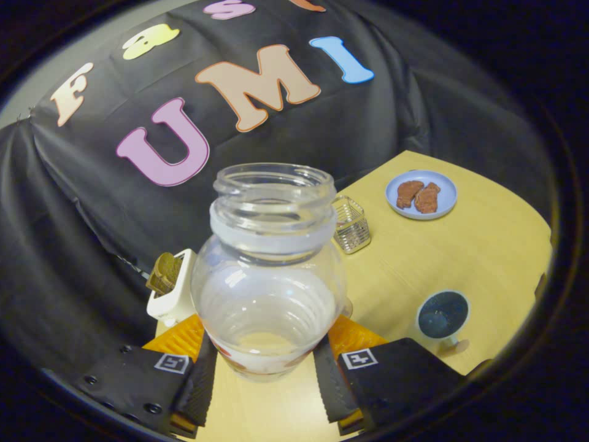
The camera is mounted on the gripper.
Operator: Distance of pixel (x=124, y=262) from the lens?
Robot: 23.2 inches
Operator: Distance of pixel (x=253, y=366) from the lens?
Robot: 3.1 inches
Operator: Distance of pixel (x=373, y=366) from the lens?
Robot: 2.3 inches
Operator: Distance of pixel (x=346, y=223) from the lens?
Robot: 16.4 inches
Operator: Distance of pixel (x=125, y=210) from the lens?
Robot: 21.3 inches
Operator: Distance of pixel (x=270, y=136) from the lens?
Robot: 23.3 inches
